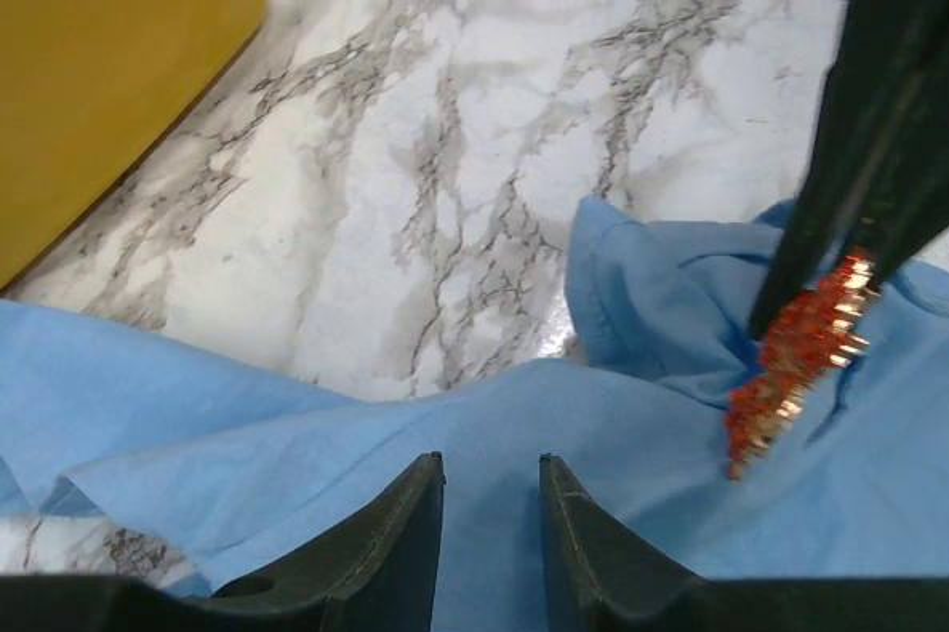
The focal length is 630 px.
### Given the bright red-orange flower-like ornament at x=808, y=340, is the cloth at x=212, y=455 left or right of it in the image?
left

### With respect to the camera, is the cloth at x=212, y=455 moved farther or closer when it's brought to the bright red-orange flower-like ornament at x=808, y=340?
closer

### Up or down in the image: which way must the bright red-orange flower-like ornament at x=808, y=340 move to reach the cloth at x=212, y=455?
down

